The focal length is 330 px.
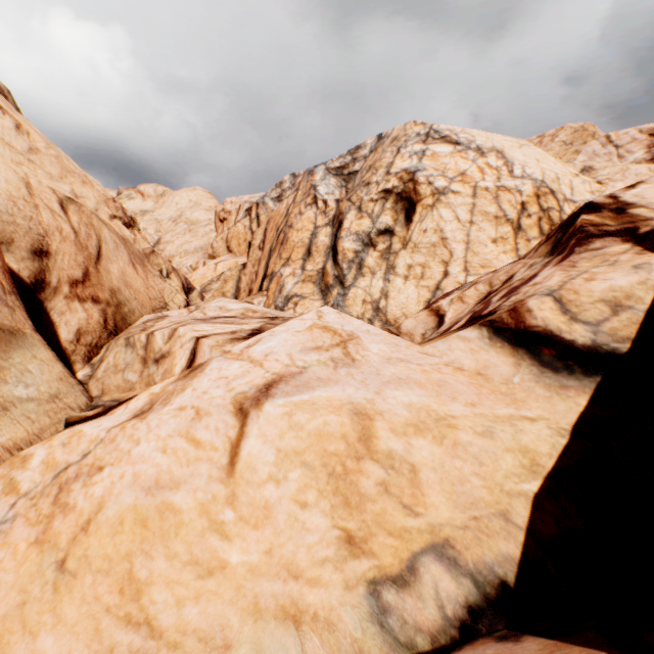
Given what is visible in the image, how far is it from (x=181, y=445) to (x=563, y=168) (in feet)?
63.2

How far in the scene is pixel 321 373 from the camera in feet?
14.6

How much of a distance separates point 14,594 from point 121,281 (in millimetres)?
8164

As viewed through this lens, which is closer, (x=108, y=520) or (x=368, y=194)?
(x=108, y=520)

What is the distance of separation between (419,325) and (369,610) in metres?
5.98

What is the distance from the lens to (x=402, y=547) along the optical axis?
3.04 metres

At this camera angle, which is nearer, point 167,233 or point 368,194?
point 368,194

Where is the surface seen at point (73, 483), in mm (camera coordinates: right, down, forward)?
(-3003, 1855, 3867)

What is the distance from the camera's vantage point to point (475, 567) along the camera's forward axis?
2.91m

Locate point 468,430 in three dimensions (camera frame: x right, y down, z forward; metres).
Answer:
(1.55, 1.14, 3.59)

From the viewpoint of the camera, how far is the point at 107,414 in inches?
208

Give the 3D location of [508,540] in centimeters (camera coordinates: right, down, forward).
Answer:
(167, 196, 301)

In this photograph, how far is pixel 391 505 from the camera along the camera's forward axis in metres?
3.25

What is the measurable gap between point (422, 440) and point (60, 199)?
10503 millimetres

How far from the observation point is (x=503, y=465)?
3.38m

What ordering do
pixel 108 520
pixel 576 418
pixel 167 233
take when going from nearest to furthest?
pixel 108 520
pixel 576 418
pixel 167 233

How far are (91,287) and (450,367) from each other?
880cm

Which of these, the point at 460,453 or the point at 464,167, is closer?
the point at 460,453

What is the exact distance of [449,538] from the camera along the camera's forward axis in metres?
3.05

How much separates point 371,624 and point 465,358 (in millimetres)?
3237

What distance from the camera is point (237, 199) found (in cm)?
3975

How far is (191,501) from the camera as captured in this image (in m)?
3.39

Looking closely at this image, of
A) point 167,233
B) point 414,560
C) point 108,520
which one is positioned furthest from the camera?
point 167,233
